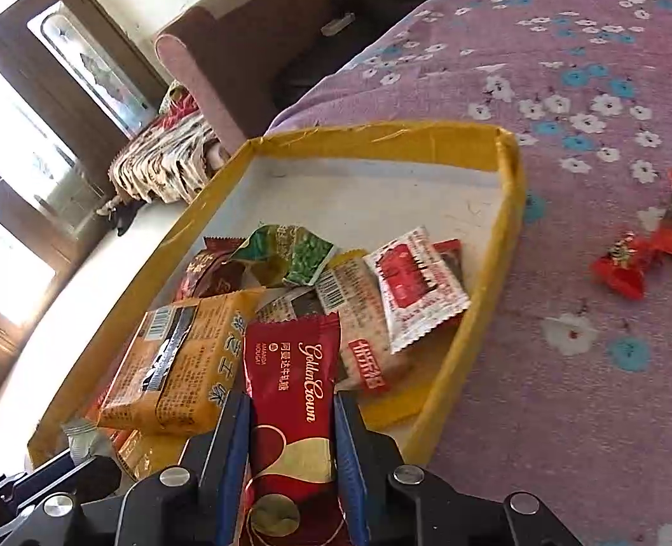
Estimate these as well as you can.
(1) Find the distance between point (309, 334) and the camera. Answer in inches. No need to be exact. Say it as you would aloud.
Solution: Five inches
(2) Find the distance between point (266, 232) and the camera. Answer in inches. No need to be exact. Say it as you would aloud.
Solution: Nine inches
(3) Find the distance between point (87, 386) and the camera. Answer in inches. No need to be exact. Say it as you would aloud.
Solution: Nine inches
